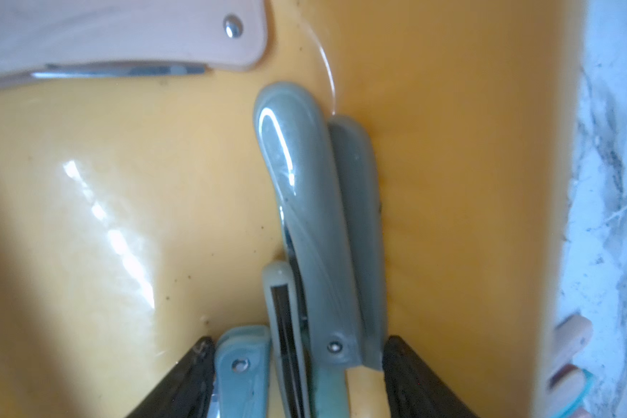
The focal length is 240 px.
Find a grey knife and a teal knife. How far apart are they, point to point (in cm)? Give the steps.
Grey knife: pixel (305, 209), depth: about 7.5 cm
Teal knife: pixel (242, 377), depth: about 8.9 cm
Offset across the image: about 6.2 cm
Depth offset = 8.9 - 7.5 = 1.4 cm
Total distance = sqrt(offset across the image^2 + depth offset^2) = sqrt(6.2^2 + 1.4^2) = 6.4 cm
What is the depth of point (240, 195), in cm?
9.1
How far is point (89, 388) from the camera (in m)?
0.09
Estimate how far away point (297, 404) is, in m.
0.09
